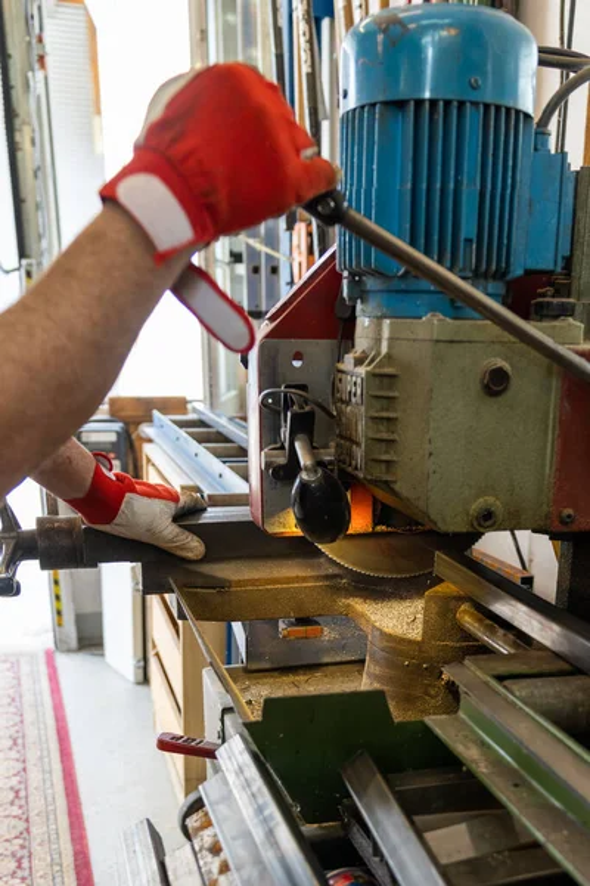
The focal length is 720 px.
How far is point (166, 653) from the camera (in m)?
2.16
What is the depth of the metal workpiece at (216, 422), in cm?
236.1
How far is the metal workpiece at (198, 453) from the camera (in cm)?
192.6
